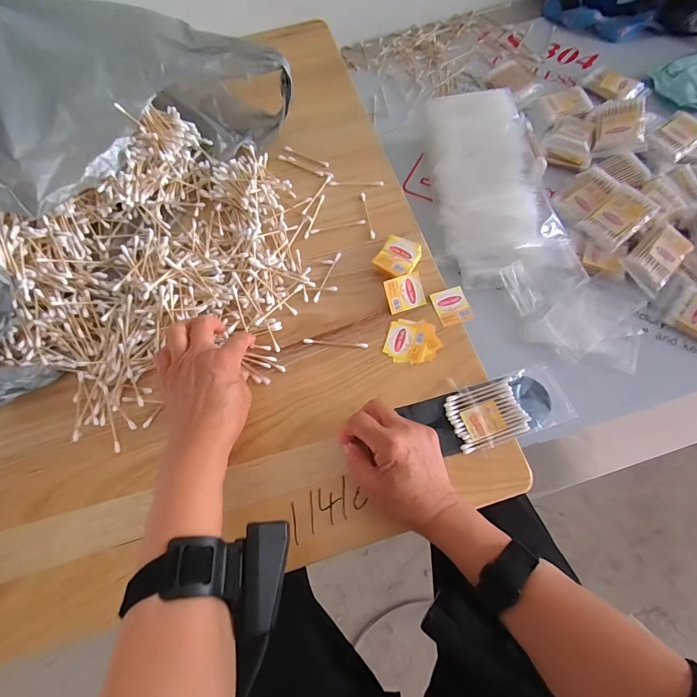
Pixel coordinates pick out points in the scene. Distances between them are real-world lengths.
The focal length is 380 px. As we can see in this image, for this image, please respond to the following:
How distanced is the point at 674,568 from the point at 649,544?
5.4cm

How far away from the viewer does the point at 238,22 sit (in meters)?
0.708

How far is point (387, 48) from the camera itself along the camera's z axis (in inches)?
26.23

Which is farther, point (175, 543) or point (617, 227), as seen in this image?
point (617, 227)

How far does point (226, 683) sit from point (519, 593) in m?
0.201

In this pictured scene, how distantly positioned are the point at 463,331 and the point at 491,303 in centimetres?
9.0

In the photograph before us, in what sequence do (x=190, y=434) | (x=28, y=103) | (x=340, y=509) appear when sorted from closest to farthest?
(x=190, y=434) → (x=340, y=509) → (x=28, y=103)

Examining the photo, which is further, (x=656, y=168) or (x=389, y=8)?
(x=389, y=8)

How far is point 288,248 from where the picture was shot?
0.468 metres

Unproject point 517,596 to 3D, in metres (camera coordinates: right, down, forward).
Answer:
(0.119, 0.175, 0.267)

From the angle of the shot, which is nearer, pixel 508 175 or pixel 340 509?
pixel 340 509

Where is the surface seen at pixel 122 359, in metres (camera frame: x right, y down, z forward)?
(-0.245, 0.012, 0.410)

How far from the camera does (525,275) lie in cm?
48.5

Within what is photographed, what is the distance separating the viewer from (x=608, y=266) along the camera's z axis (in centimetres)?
48.8

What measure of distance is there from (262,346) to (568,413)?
1.083 feet

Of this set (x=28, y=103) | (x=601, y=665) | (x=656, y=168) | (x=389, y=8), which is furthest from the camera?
(x=389, y=8)

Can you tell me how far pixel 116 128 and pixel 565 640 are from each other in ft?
2.107

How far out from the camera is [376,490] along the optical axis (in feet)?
1.072

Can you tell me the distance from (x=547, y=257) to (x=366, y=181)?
0.256 m

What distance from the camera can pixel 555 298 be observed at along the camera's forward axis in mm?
483

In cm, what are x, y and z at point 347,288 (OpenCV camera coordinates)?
(-0.2, -7.1, 45.4)

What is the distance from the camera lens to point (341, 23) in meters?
0.720

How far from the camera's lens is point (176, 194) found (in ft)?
1.610
